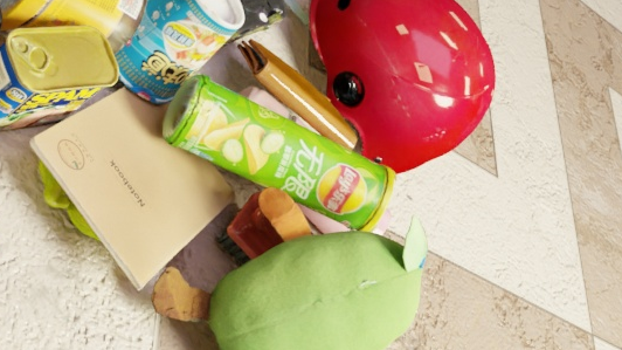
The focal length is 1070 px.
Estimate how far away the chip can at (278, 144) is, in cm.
99.8
